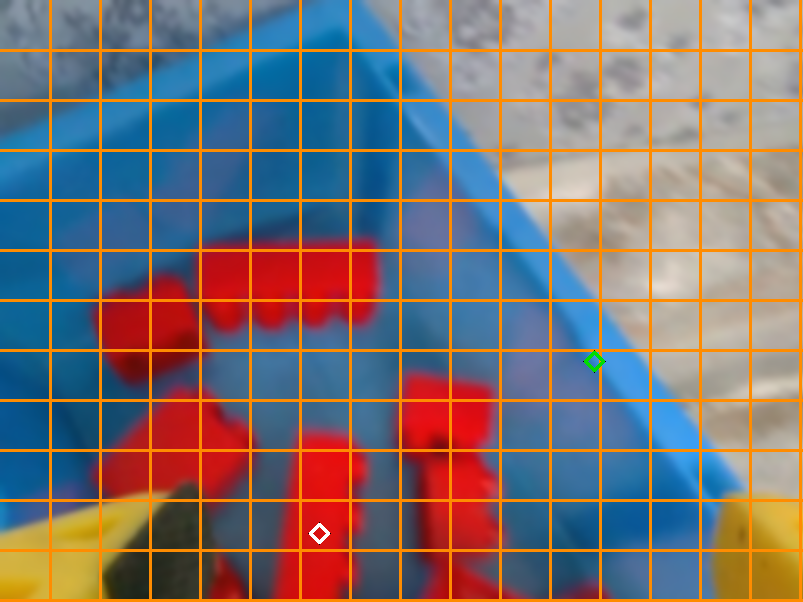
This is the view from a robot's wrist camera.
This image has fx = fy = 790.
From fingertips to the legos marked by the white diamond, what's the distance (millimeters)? 164
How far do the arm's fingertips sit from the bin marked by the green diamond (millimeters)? 111
